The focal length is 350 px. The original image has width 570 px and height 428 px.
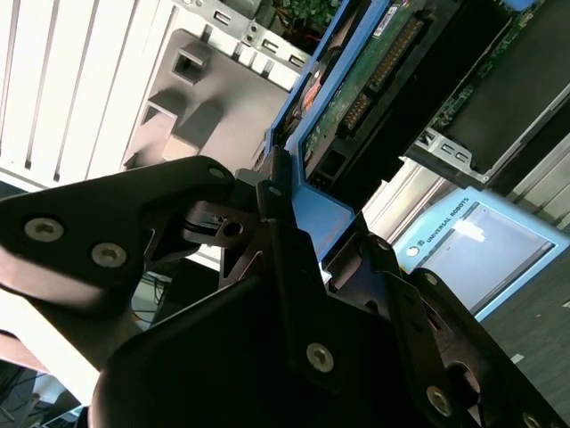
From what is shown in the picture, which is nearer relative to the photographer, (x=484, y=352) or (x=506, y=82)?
(x=484, y=352)

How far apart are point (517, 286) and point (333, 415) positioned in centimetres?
60.6

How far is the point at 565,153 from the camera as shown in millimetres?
465

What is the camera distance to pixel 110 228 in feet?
0.250

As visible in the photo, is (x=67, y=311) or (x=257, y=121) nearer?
(x=67, y=311)

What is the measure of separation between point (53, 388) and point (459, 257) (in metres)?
2.213

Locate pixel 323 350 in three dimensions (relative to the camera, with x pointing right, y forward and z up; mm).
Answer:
(8, 70, -28)

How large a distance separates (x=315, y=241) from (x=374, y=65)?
6.8 centimetres

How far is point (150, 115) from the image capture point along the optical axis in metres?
0.429

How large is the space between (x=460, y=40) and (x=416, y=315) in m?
0.083

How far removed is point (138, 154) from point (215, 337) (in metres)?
0.455

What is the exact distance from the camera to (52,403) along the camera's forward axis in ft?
6.413

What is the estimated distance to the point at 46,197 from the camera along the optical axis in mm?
75

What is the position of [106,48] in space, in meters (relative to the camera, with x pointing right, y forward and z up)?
(-0.210, 0.412, 0.192)

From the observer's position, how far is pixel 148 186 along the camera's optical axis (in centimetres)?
9.3

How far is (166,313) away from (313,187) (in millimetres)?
1290

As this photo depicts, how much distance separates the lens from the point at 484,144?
13.20 inches

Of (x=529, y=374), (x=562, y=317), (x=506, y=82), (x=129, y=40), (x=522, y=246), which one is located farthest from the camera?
(x=529, y=374)

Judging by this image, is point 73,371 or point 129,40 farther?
point 129,40

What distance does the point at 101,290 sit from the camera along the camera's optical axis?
0.214 feet

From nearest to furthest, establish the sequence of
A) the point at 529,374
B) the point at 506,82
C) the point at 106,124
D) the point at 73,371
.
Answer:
the point at 73,371, the point at 506,82, the point at 106,124, the point at 529,374

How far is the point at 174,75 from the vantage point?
38.4cm

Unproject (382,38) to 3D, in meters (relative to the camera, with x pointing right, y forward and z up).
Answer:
(0.035, 0.124, 0.061)
